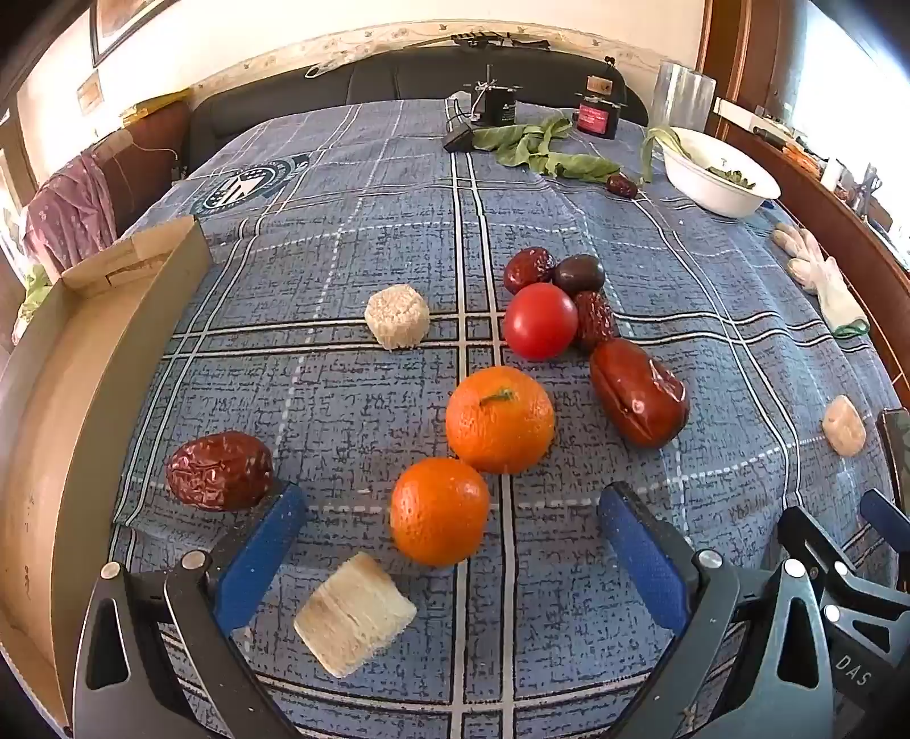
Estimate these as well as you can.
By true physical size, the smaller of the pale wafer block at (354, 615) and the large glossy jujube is the pale wafer block.
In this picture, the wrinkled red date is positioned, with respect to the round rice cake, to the left.
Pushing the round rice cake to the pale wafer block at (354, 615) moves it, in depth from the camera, closer
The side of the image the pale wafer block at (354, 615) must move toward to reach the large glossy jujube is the right.
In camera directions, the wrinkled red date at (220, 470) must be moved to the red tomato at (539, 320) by 4.3 inches to the right, 2.1 inches up and 1.4 inches forward.
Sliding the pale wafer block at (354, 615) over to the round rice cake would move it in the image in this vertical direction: up.
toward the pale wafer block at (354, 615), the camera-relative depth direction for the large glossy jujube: closer
